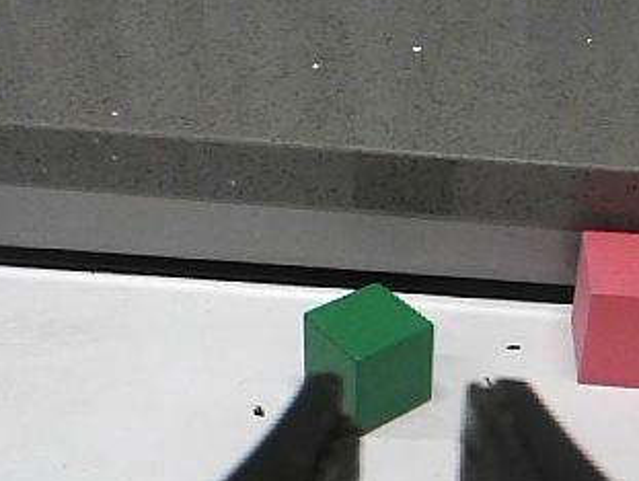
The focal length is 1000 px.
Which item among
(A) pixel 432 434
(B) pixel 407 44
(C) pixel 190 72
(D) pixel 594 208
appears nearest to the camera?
(A) pixel 432 434

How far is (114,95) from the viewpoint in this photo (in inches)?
24.43

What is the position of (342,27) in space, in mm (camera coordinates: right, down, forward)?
(16, -151, 715)

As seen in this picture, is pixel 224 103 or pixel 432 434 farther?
pixel 224 103

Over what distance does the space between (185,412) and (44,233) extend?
0.564ft

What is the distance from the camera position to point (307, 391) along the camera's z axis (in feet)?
0.380

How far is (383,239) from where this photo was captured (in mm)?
591

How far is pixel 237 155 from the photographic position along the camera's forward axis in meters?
0.575

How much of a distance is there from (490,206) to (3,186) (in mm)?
285

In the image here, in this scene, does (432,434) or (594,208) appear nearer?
(432,434)

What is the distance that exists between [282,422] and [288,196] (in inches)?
18.87

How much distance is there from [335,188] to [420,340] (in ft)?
0.396

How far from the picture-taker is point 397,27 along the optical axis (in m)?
0.716

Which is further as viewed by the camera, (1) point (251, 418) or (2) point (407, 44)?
(2) point (407, 44)

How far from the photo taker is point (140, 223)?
61.5 cm

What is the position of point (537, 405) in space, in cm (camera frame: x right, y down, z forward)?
(2.4, 1.9, 11.2)

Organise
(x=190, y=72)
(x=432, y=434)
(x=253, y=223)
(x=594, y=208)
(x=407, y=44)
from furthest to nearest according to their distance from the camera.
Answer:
(x=407, y=44) → (x=190, y=72) → (x=253, y=223) → (x=594, y=208) → (x=432, y=434)

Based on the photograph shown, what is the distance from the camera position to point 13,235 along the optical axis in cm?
63.6

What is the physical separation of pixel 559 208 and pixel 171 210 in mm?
226

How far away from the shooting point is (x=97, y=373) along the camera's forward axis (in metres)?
0.550

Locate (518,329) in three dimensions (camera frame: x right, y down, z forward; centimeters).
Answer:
(11.4, 5.1, 56.9)

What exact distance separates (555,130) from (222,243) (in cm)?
20.9

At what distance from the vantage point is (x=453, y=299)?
59.7cm
